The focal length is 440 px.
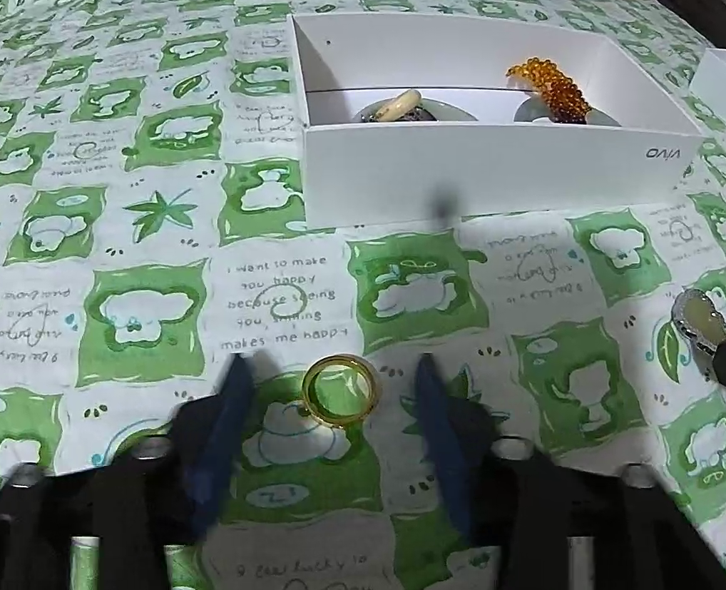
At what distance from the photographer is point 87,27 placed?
0.261m

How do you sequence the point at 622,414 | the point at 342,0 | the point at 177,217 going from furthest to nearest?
the point at 342,0 > the point at 177,217 > the point at 622,414

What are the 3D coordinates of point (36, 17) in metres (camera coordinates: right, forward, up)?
(-0.336, 0.288, 0.279)

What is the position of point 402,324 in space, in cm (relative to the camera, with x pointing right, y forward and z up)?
(1.3, 14.0, -0.9)

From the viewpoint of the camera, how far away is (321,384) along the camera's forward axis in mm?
128

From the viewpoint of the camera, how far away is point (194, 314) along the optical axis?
13.6 centimetres

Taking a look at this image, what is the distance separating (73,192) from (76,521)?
0.500 feet

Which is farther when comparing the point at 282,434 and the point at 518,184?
the point at 518,184

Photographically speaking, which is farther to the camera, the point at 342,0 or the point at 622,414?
the point at 342,0

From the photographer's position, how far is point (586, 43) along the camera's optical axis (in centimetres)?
20.0

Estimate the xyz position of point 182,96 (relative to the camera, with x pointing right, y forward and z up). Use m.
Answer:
(-0.095, 0.202, 0.104)

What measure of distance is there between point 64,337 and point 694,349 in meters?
0.237

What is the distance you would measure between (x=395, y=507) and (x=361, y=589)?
2.5 centimetres

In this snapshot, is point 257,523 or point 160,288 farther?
point 160,288

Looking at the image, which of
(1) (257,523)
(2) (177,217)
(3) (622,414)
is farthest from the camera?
(2) (177,217)

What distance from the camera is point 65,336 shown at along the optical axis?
0.125 meters

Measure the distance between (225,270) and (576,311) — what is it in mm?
127

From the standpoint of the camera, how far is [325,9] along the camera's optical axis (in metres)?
0.269

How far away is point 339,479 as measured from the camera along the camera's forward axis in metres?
0.113

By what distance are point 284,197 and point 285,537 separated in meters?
0.122

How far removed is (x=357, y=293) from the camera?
0.478 feet

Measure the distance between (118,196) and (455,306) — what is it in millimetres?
141

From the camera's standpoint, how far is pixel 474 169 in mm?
147
